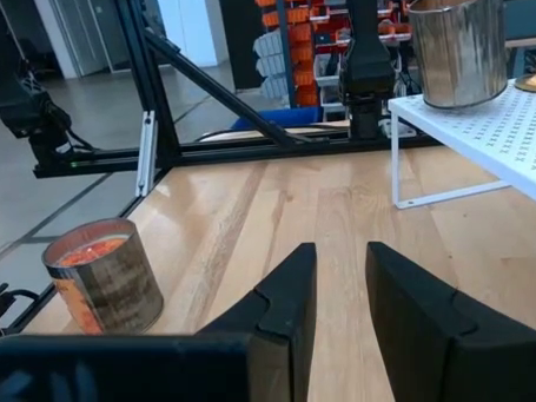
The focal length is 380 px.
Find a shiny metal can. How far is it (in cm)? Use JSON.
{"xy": [455, 18], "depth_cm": 32.0}
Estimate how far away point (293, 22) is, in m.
2.514
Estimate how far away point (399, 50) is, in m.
2.144
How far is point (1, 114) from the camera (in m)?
0.663
